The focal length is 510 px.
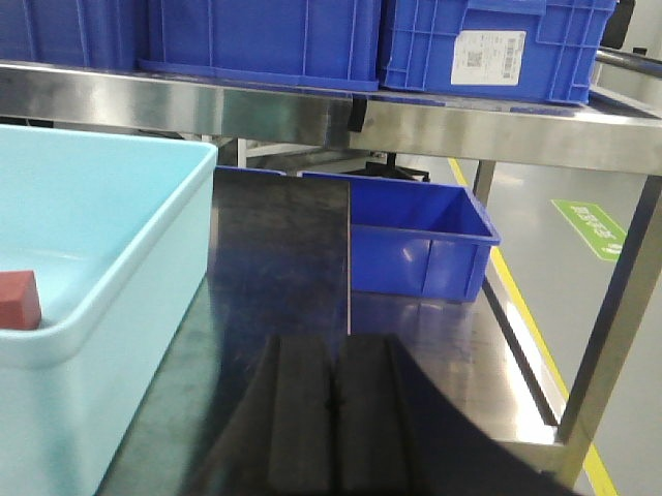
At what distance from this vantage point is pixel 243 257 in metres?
0.432

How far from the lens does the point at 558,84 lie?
0.722 meters

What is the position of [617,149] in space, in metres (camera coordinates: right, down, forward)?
(0.317, -0.090, 0.571)

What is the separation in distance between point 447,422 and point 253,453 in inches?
1.22

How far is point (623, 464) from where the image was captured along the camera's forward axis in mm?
1197

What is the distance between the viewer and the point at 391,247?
1.087 m

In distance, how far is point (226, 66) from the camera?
734 mm

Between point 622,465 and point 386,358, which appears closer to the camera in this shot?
point 386,358

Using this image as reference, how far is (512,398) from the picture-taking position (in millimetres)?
870

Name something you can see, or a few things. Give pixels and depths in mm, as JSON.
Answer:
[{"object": "light blue bin", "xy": [125, 259], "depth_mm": 219}, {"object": "red cube", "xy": [18, 298], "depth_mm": 281}]

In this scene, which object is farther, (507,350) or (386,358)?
(507,350)

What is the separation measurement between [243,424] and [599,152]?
592 millimetres

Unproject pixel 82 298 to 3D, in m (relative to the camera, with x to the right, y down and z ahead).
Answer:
(-0.171, 0.047, 0.354)

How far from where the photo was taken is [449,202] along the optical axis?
128.4 cm

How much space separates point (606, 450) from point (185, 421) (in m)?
1.280

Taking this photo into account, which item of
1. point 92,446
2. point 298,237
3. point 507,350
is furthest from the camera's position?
point 507,350

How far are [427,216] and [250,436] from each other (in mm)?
1243

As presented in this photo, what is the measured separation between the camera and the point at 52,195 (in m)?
0.387
